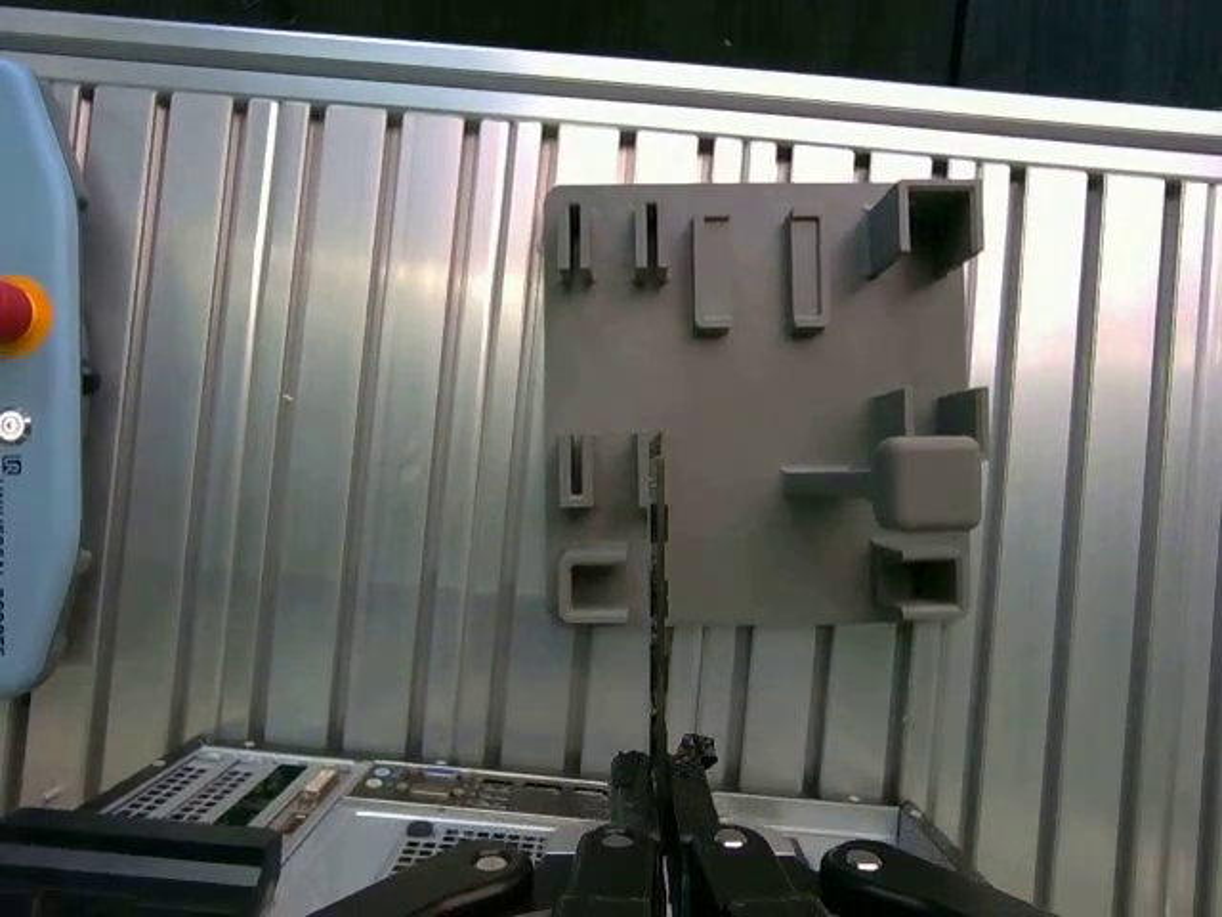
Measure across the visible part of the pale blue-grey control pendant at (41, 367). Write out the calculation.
Actual size ~ 27.1 cm
Edge pixels: (41, 85), (41, 677)
Size in the image = 677 - 85 = 592 px
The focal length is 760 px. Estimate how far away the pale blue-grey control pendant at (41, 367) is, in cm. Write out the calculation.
Distance from the camera = focal length * actual size / size in the image = 760 * 27.1 / 592 = 34.8 cm
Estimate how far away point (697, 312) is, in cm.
36.0
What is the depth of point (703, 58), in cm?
119.3
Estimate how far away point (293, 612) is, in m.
0.374
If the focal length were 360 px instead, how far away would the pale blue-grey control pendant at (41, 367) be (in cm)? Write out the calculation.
Distance from the camera = focal length * actual size / size in the image = 360 * 27.1 / 592 = 16.5 cm
